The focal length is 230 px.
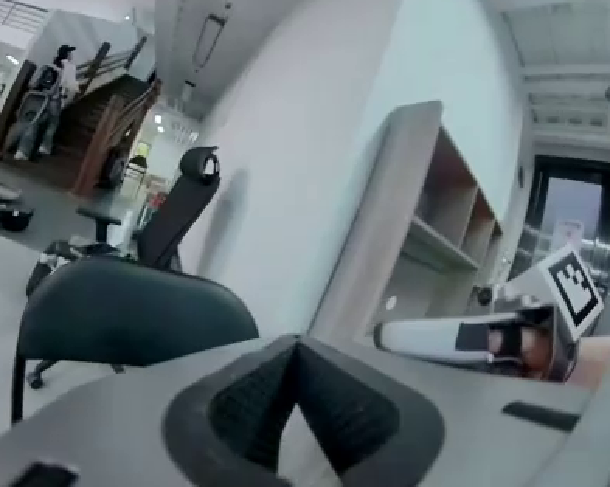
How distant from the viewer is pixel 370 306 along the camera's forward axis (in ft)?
1.474

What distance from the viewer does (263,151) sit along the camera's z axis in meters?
0.907

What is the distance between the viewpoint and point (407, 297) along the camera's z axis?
785 mm

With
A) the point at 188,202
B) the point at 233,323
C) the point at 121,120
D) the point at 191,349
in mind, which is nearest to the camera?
the point at 191,349

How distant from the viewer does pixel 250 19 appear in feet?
6.084

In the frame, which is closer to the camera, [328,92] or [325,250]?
[325,250]

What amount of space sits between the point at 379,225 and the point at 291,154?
38.4cm

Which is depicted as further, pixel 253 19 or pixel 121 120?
pixel 121 120

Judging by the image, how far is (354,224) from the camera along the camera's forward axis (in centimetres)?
52.8

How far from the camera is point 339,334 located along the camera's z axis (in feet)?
1.597

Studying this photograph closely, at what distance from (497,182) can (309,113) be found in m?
1.177

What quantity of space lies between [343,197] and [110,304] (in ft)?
1.619

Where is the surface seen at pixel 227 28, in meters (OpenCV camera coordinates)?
(-0.911, -2.553, 2.047)

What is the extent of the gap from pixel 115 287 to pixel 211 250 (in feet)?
2.455

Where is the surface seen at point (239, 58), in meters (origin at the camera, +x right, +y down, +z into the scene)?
(-0.879, -2.530, 2.566)

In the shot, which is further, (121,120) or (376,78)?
(121,120)

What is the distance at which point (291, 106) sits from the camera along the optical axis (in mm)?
825

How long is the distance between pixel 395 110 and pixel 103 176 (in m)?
4.459

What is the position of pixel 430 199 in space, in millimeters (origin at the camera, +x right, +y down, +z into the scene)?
(405, -137, 697)

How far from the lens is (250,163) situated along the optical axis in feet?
3.238

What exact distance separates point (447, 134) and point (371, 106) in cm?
18.3

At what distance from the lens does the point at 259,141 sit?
0.981 meters

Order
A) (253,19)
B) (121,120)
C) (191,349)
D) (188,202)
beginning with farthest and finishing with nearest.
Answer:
(121,120) → (253,19) → (188,202) → (191,349)
